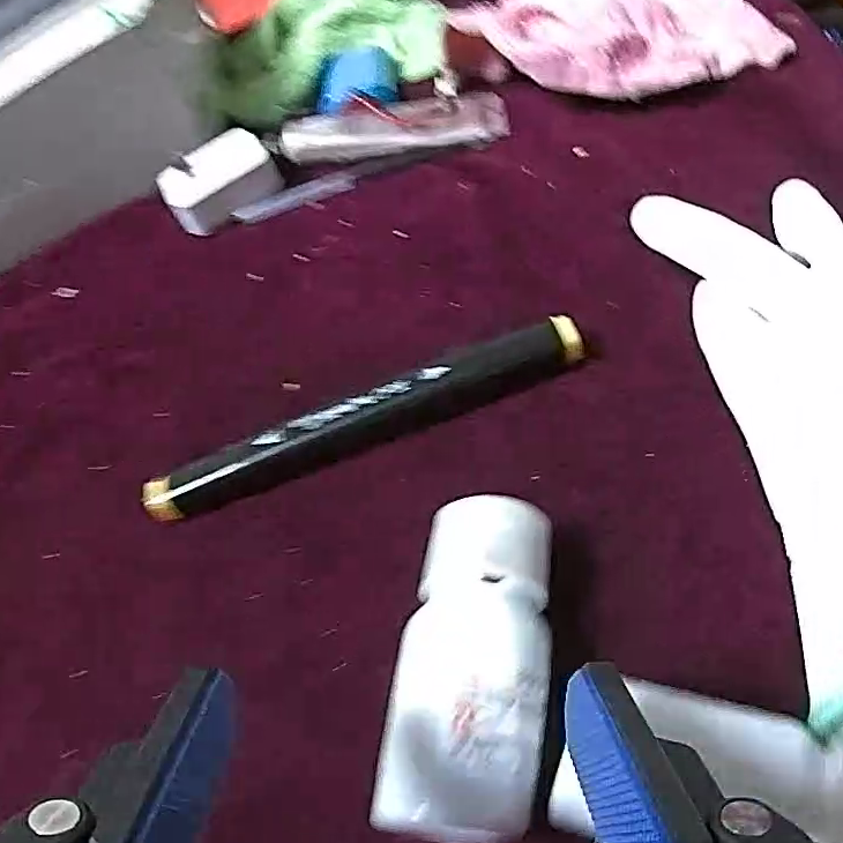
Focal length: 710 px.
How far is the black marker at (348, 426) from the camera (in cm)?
22.9
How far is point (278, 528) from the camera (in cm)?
22.1
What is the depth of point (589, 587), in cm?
18.1
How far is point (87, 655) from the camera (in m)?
0.220
